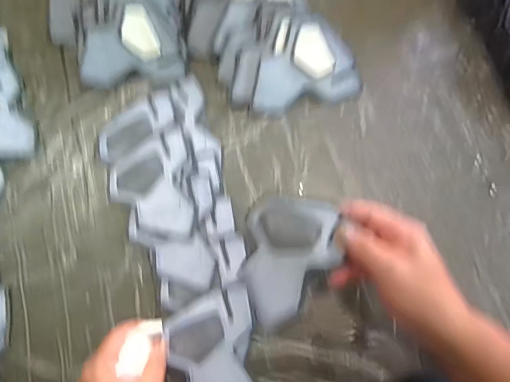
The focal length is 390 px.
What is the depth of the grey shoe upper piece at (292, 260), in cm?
36.8
